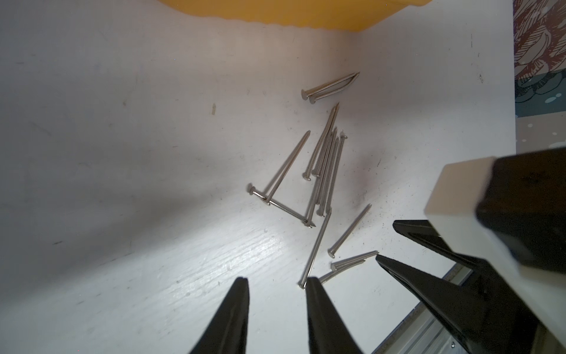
jaw tips to the nail at column 337, row 245 forward along the approach axis: 88 mm.
the nail at column 337, row 245 left-right relation to gripper: Right.
